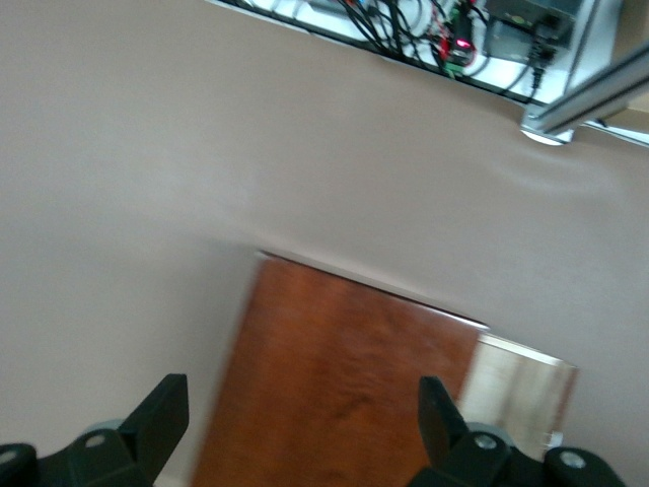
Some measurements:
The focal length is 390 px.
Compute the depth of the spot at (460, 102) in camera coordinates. 0.638 meters
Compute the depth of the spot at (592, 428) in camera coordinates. 0.630 meters
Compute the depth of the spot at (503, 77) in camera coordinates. 0.641 meters
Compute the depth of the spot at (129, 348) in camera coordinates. 0.637 meters
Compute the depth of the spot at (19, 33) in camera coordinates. 0.642 meters
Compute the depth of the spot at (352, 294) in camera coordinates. 0.423 meters
